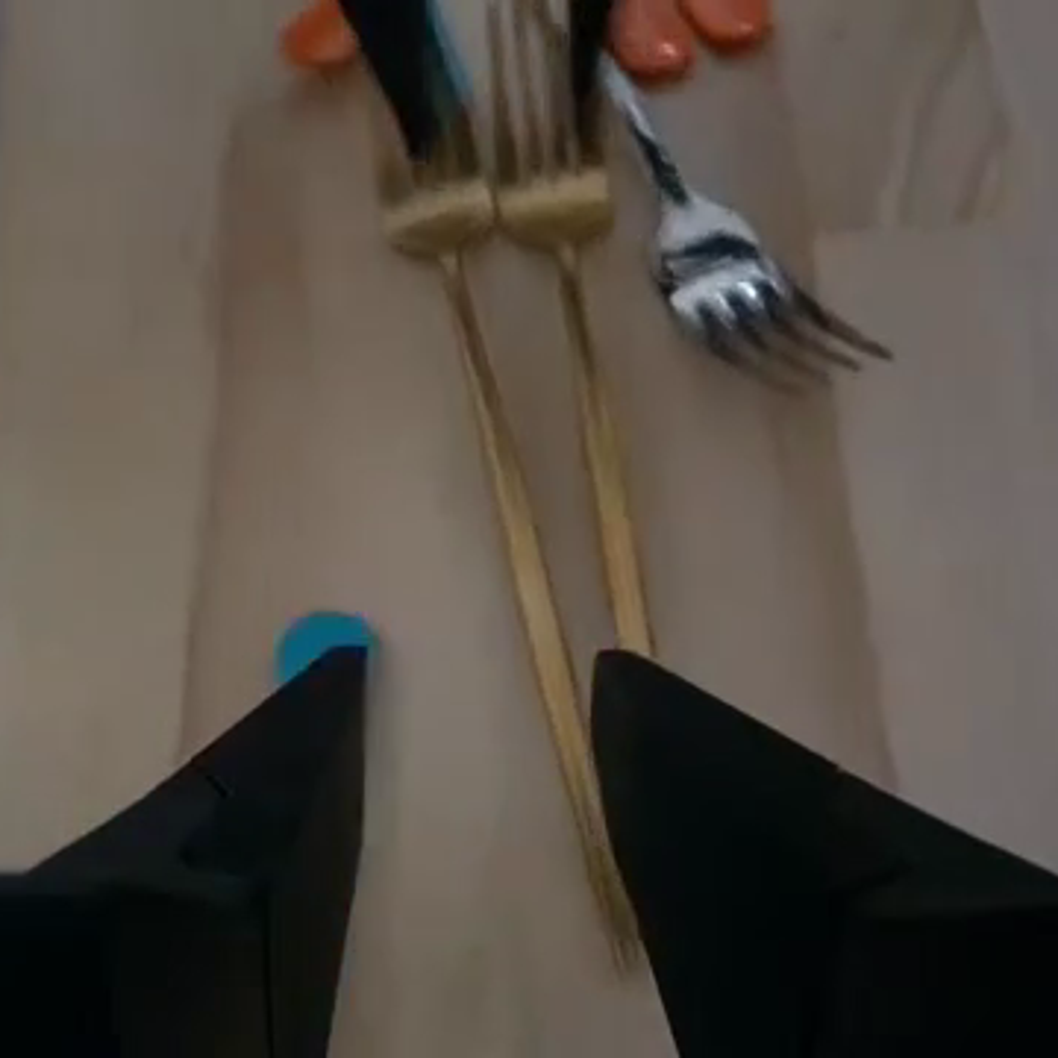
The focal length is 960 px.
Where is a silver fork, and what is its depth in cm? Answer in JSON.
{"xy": [739, 298], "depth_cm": 20.9}
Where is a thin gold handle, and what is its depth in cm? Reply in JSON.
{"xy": [589, 380], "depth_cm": 20.9}
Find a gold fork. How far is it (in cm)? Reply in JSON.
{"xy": [551, 151], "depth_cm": 22.9}
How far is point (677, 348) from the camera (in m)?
0.21
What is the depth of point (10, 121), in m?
0.27
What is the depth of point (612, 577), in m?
0.19
